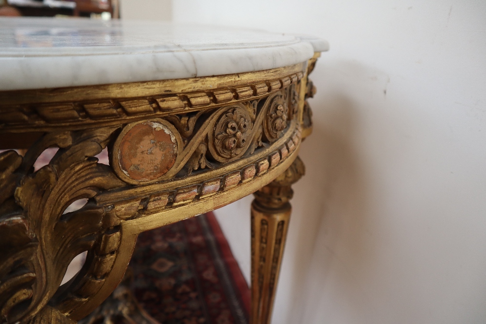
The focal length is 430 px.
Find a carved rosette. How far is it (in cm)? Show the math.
Location: (232, 133)
Edge pixels: (221, 161), (242, 105)
Size in pixels = sqrt((242 - 221)^2 + (161 - 105)^2) = 60 px
Physical size ≈ 6.0 cm
Distance = focal length * physical size / size in pixels = 430 * 6.0 / 60 = 43.0 cm
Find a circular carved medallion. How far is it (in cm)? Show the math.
Location: (146, 150)
Edge pixels: (116, 172), (175, 129)
Size in pixels = sqrt((175 - 116)^2 + (172 - 129)^2) = 73 px
Physical size ≈ 6.3 cm
Distance = focal length * physical size / size in pixels = 430 * 6.3 / 73 = 37.1 cm
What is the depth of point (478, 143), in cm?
49.4
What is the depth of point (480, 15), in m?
0.479
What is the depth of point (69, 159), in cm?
33.9
